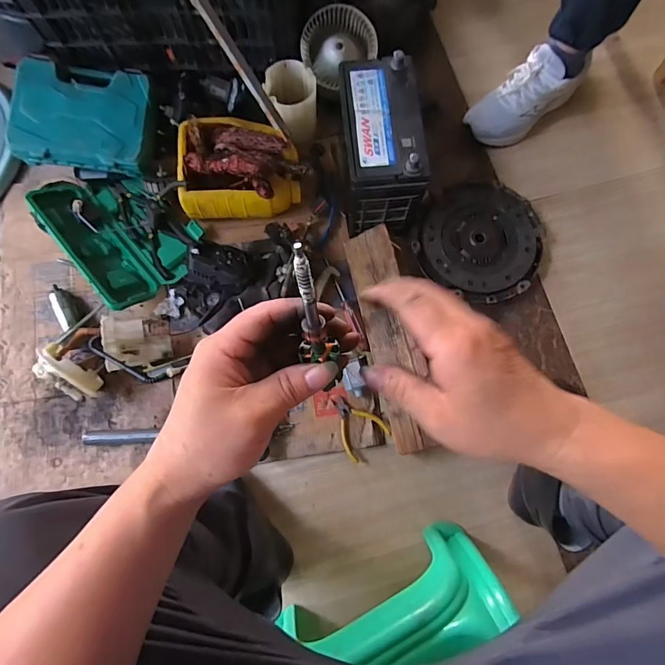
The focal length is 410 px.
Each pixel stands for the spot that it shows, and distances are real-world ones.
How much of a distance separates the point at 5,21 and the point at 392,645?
1.282 m

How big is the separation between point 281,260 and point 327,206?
0.151 metres

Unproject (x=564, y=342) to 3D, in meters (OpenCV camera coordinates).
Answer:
(0.442, 0.019, 0.782)

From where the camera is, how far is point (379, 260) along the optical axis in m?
0.745

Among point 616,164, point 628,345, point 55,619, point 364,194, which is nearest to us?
point 55,619

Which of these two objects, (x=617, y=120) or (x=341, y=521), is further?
(x=617, y=120)

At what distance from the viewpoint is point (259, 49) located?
815mm

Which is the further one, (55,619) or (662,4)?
(662,4)

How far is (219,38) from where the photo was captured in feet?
2.016

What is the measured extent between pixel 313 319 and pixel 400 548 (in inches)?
23.97

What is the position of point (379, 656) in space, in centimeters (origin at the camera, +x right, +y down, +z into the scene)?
(5.3, 36.8, 46.6)

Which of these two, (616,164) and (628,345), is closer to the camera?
(628,345)

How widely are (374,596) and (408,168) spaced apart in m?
0.698

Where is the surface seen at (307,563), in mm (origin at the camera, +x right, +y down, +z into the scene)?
(-42, 395, 701)

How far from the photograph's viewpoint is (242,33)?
2.535ft

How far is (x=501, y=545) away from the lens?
0.716 metres

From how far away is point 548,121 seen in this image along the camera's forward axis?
899mm

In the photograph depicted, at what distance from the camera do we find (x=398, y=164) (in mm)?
646

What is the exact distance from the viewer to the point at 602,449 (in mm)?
227

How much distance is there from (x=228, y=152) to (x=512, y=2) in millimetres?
836

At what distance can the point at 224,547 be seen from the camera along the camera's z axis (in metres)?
0.498

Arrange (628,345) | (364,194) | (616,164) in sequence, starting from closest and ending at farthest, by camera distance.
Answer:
(364,194), (628,345), (616,164)

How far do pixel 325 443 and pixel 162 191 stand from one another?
560 millimetres
